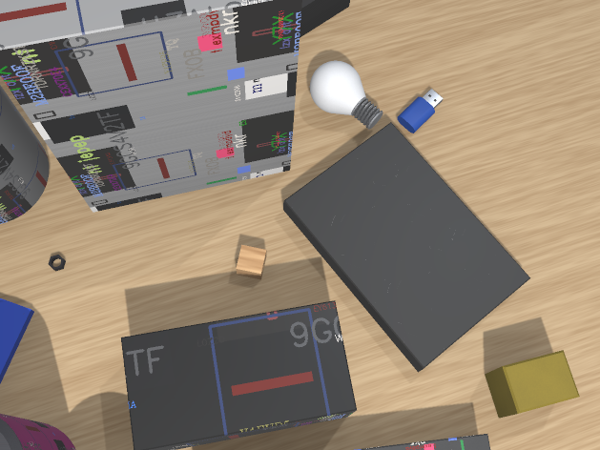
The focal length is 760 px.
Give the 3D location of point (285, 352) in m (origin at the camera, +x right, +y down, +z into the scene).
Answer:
(-0.009, 0.076, 0.453)

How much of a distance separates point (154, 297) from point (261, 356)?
0.355 feet

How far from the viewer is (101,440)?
49.2 centimetres

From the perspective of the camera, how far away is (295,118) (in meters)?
0.568

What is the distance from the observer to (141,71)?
1.248 ft

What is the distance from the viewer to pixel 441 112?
1.886 ft

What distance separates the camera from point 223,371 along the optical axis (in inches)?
17.64

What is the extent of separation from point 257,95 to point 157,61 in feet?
0.244

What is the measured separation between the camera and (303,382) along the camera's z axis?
0.448 metres

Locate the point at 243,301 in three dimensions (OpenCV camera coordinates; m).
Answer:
(-0.039, 0.053, 0.524)

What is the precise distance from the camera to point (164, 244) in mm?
534

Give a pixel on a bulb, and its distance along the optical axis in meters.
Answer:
[342,92], 0.539 meters

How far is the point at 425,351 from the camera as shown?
0.497 m

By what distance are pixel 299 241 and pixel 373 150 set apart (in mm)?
84
